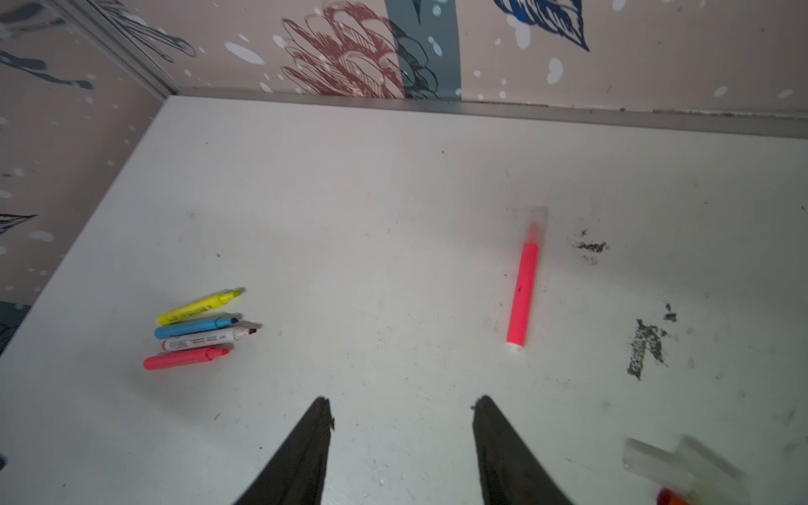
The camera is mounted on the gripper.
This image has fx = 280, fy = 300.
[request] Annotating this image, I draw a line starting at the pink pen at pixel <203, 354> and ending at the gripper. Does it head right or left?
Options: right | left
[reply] right
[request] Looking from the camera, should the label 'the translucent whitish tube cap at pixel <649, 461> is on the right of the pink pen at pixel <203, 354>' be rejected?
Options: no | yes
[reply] no
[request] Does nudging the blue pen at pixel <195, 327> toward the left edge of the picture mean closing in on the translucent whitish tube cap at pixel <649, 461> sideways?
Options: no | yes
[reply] no
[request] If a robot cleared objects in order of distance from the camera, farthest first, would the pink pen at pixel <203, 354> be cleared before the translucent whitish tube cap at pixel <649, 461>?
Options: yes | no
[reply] yes
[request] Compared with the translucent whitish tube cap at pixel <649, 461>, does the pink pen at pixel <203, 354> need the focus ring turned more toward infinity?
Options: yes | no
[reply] yes
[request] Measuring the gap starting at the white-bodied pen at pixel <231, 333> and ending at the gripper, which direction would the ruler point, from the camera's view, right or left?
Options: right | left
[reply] right
